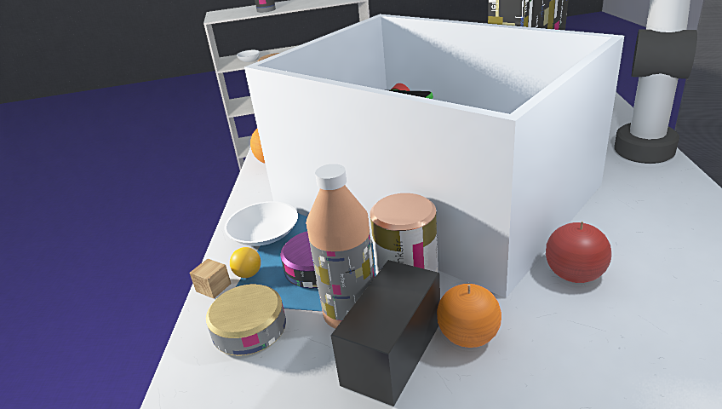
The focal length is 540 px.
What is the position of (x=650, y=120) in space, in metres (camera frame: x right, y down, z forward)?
(0.442, -0.128, 0.828)

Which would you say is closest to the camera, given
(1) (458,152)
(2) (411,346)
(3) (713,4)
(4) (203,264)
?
(2) (411,346)

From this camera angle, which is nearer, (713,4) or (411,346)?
(411,346)

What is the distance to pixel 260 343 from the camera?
582mm

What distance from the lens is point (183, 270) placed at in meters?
2.07

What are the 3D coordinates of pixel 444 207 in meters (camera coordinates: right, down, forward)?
(0.096, 0.003, 0.621)

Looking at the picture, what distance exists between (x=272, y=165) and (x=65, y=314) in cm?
150.2

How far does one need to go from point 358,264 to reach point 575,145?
1.031 feet

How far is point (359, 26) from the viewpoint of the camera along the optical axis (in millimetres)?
882

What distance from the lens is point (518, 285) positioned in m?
0.64

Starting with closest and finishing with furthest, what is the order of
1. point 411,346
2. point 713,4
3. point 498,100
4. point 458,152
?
1. point 411,346
2. point 458,152
3. point 498,100
4. point 713,4

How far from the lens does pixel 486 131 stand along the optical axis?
0.54 m

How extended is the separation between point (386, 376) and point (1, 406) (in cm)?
160.1

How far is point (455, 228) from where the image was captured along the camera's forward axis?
0.62 m

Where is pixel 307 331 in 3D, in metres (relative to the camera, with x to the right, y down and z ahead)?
(-0.060, 0.143, 0.612)

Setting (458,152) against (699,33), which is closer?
(458,152)

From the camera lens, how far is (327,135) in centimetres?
69.7

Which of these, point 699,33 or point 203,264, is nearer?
point 203,264

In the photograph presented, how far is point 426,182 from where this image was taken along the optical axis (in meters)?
0.62

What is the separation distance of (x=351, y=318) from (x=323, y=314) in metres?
0.11

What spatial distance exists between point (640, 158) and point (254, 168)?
2.094 feet

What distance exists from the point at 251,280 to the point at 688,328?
49.9cm

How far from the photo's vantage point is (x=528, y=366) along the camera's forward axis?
0.54 metres
